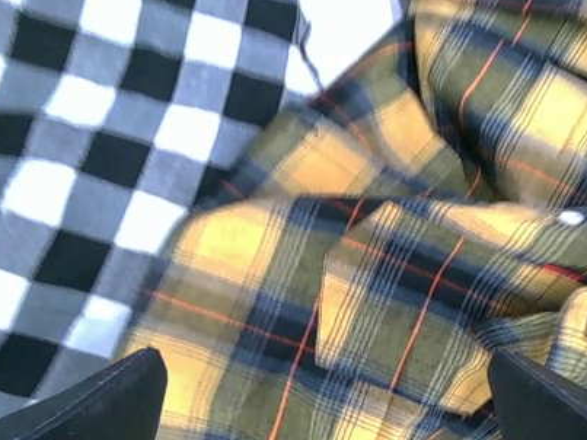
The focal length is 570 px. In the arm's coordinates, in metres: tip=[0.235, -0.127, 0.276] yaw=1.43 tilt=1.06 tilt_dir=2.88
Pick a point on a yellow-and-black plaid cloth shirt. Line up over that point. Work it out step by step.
Yellow-and-black plaid cloth shirt: pixel (544, 178)
Where the gripper would land: (265, 383)
Offset right in the image ≈ 0.192 m
Offset up in the image ≈ 0.146 m
Image right, in the arm's axes = (cos(yaw), sin(yaw)) = (cos(1.43), sin(1.43)) = (0.140, 0.990)
Image up, in the arm's axes = (-sin(yaw), cos(yaw)) = (-0.990, 0.140)
Move = offset right × image right + offset up × image up = 0.192 × (0.140, 0.990) + 0.146 × (-0.990, 0.140) = (-0.118, 0.211) m
Target = tip + move = (0.235, -0.127) + (-0.118, 0.211) = (0.117, 0.084) m
Length of the move = √((-0.118)² + 0.211²) = 0.242 m
Lined up before the move (within 0.02 m)? 0.242 ≥ 0.02, so no
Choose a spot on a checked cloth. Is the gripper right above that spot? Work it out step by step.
Checked cloth: pixel (61, 83)
Where the gripper would land: (265, 383)
Offset right in the image ≈ -0.150 m
Offset up in the image ≈ 0.214 m
Image right, in the arm's axes = (cos(yaw), sin(yaw)) = (cos(1.43), sin(1.43)) = (0.140, 0.990)
Image up, in the arm's axes = (-sin(yaw), cos(yaw)) = (-0.990, 0.140)
Move = offset right × image right + offset up × image up = -0.150 × (0.140, 0.990) + 0.214 × (-0.990, 0.140) = (-0.233, -0.119) m
Target = tip + move = (0.235, -0.127) + (-0.233, -0.119) = (0.002, -0.246) m
Length of the move = √((-0.233)² + (-0.119)²) = 0.262 m
Lined up (within 0.02 m)? 0.262 ≥ 0.02, so no
